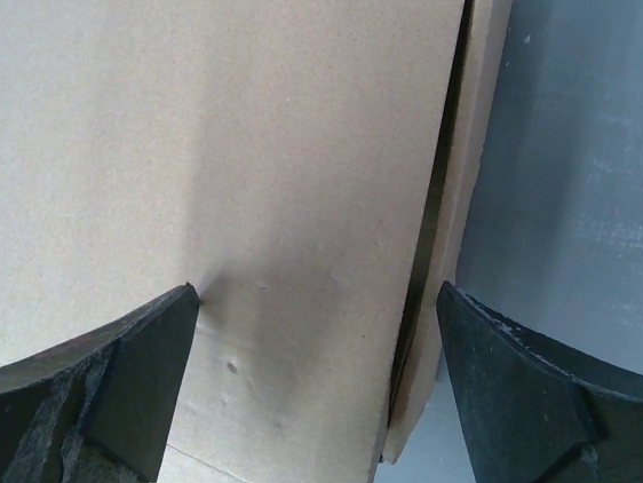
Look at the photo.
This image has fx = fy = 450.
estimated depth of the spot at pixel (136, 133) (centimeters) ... 17.6
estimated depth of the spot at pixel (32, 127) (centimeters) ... 20.3
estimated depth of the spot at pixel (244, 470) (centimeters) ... 14.7
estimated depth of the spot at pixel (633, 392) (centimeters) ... 6.8
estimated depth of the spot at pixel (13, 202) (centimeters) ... 20.6
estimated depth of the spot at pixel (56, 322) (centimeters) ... 18.8
